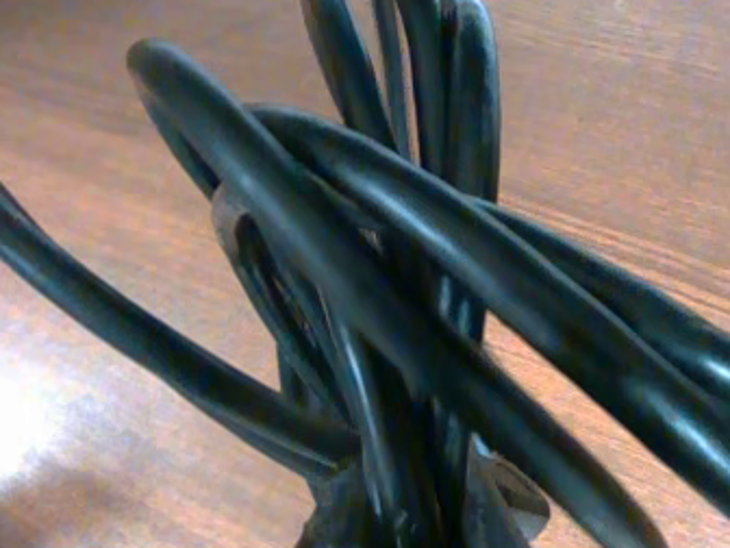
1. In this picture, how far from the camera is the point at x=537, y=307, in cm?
7.4 centimeters or so.
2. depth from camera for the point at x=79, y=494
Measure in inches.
It's roughly 19.6 inches from the lens.
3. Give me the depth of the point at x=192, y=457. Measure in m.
Looks like 0.485 meters.
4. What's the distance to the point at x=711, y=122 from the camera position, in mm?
It's 471 millimeters away.
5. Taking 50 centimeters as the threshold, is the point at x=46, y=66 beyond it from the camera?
Yep
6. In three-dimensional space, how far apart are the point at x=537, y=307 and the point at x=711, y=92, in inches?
Estimated: 19.1 inches.
